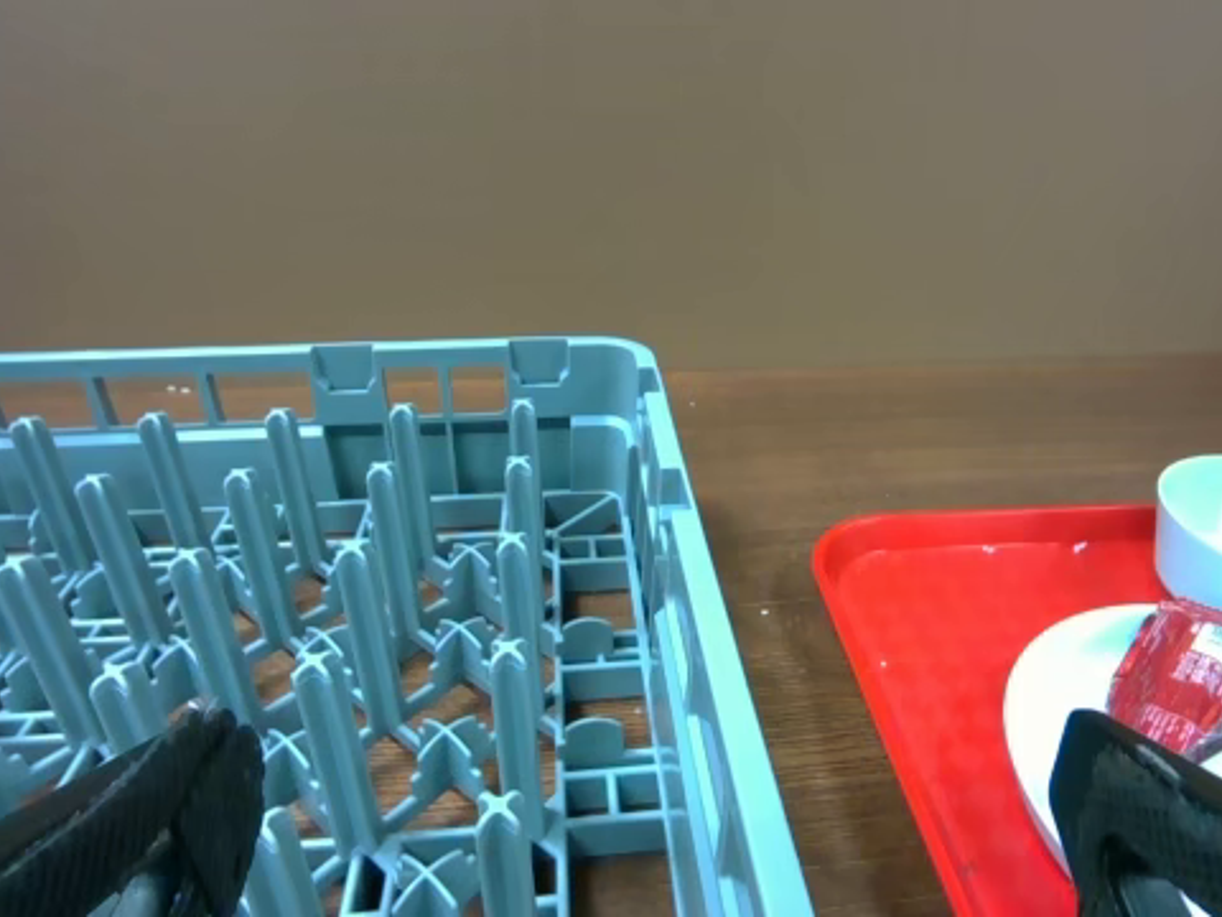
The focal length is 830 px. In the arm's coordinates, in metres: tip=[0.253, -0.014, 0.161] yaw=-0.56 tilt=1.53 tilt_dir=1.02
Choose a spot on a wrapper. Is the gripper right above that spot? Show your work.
Wrapper: pixel (1192, 686)
Where the gripper would land: below the image
Error right in the image ≈ 0.194 m
Error up in the image ≈ 0.154 m
Image right, in the arm's axes = (cos(yaw), sin(yaw)) = (cos(-0.56), sin(-0.56)) = (0.847, -0.531)
Image up, in the arm's axes = (-sin(yaw), cos(yaw)) = (0.531, 0.847)
Move = error right × image right + error up × image up = 0.194 × (0.847, -0.531) + 0.154 × (0.531, 0.847) = (0.246, 0.027) m
New position = tip + move = (0.253, -0.014) + (0.246, 0.027) = (0.499, 0.013) m
Length of the move = √(0.246² + 0.027²) = 0.247 m
Lined up (within 0.02 m)? 0.247 ≥ 0.02, so no
